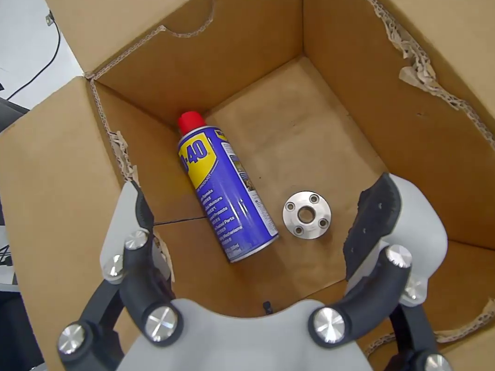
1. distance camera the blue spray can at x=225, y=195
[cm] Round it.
around 25 cm
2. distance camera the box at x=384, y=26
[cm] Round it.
around 15 cm
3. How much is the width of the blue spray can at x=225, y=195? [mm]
around 62 mm
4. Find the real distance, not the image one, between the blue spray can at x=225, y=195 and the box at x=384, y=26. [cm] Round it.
around 21 cm
